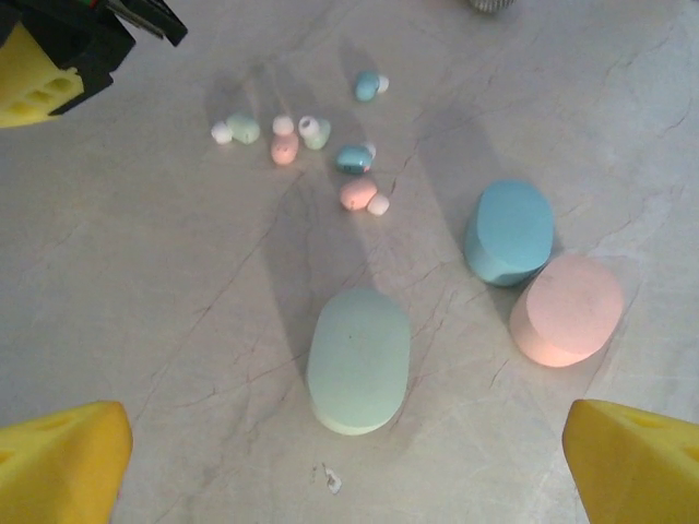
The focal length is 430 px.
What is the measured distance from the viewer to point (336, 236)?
0.229 metres

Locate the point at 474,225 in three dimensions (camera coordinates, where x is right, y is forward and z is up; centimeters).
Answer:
(6.8, 22.1, 2.0)

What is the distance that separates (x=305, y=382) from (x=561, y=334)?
11.8cm

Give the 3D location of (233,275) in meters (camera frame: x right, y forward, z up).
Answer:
(-0.054, 0.209, -0.006)

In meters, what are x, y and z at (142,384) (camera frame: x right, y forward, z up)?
(-0.084, 0.178, -0.051)

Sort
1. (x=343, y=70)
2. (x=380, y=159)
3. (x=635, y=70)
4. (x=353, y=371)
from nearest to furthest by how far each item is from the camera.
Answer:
(x=353, y=371) < (x=380, y=159) < (x=343, y=70) < (x=635, y=70)

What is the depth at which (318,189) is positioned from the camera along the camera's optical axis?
0.800ft

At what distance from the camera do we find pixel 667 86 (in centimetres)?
35.3

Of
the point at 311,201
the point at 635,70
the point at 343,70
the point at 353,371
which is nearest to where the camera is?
the point at 353,371

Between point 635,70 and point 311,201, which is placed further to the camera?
point 635,70

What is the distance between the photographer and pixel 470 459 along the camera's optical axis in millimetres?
180

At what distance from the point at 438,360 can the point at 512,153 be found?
0.159 m

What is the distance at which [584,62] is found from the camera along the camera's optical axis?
0.354 m

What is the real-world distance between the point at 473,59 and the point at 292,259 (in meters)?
0.233

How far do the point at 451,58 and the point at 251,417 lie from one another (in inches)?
11.64

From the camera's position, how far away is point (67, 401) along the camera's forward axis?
170 millimetres

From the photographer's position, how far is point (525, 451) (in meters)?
0.185

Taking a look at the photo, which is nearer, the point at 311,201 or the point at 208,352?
the point at 208,352

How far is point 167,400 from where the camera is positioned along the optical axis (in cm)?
17.6

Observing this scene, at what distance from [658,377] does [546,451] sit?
7.7 cm

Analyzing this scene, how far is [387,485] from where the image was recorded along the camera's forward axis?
171 millimetres

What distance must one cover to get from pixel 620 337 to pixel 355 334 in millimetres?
147

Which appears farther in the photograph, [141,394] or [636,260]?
[636,260]
